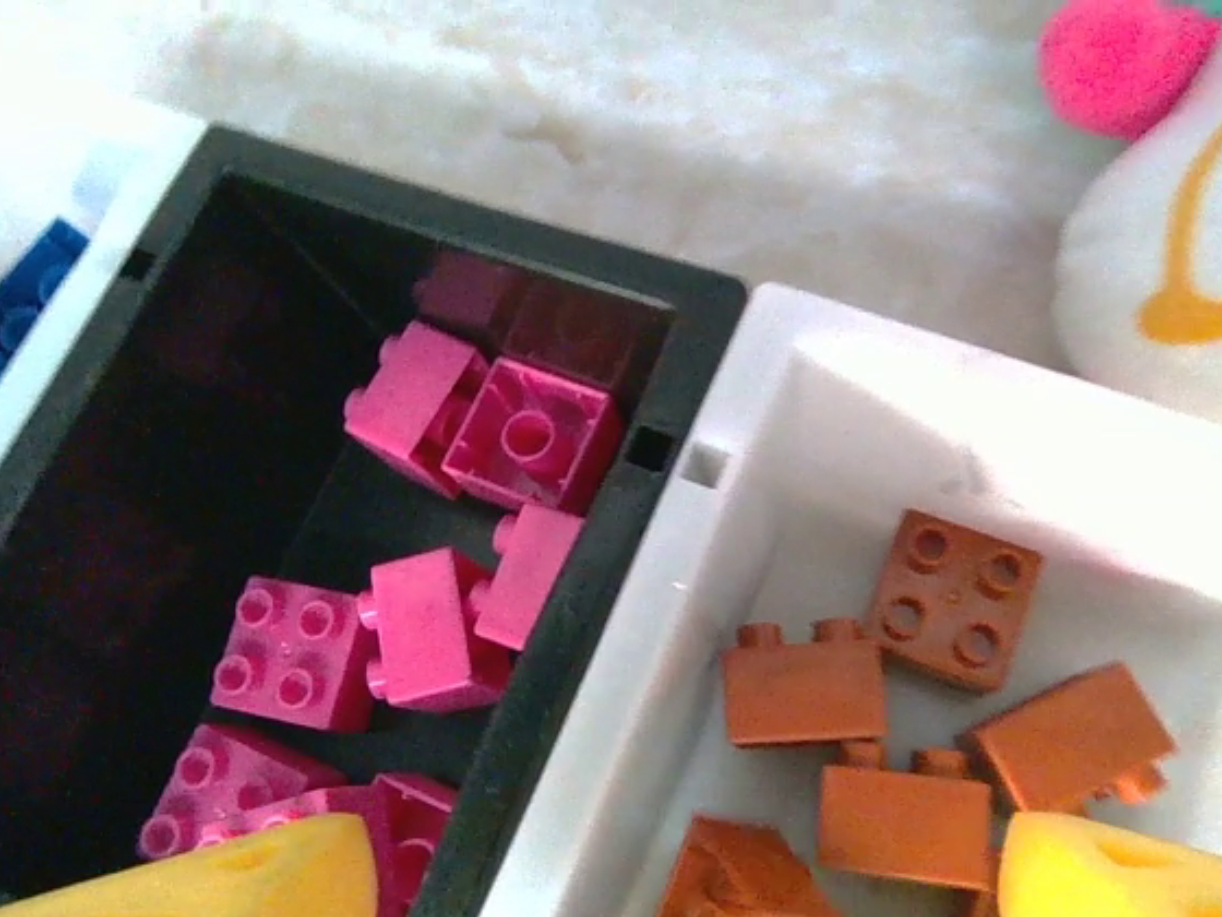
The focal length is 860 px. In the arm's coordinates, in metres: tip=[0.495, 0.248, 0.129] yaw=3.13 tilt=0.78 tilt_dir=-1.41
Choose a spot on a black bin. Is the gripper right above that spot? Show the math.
Black bin: pixel (509, 778)
Where the gripper would land: (750, 838)
Offset right in the picture: about -0.032 m
Offset up in the picture: about 0.010 m
Picture right, in the arm's axes = (cos(yaw), sin(yaw)) = (cos(3.13), sin(3.13)) = (-1.000, 0.012)
Picture up, in the arm's axes = (-sin(yaw), cos(yaw)) = (-0.012, -1.000)
Move = offset right * picture right + offset up * picture up = -0.032 * (-1.000, 0.012) + 0.010 * (-0.012, -1.000) = (0.032, -0.010) m
Goal = tip + move = (0.495, 0.248) + (0.032, -0.010) = (0.527, 0.238) m
Distance to move = sqrt(0.032^2 + (-0.010)^2) = 0.034 m
Lined up (within 0.02 m)? 0.034 >= 0.02, so no
